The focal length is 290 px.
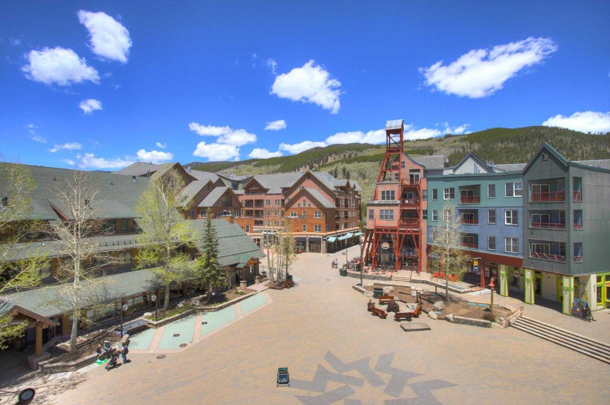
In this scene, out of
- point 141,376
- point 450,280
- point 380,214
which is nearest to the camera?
point 141,376

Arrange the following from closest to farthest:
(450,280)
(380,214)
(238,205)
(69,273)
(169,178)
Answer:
(69,273)
(450,280)
(380,214)
(169,178)
(238,205)

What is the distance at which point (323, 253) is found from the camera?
54469 mm

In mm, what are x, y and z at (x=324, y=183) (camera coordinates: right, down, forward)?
(3948, -3734, 58750)

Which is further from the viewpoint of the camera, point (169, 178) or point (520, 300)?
point (169, 178)

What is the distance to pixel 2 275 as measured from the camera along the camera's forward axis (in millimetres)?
18953

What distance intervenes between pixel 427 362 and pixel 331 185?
4531cm

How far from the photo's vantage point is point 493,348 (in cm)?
1861

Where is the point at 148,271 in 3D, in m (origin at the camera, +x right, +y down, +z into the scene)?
(-13.77, 6.06, 25.73)

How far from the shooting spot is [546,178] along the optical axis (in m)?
25.5

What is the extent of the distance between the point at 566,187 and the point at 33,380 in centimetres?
3828

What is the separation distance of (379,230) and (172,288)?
2581 cm

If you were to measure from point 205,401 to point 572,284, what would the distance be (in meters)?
27.8

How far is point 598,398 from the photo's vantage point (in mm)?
13789

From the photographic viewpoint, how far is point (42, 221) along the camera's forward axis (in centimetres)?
2088

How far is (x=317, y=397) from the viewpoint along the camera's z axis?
13.6m

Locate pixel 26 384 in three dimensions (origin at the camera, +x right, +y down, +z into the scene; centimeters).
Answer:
(-1436, 942, 1512)

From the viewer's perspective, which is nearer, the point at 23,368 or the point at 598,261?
the point at 23,368

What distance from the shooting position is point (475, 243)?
105 feet

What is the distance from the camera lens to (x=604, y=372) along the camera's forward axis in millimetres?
16172

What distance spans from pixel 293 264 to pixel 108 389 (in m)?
32.4

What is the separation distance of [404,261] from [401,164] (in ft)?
44.3
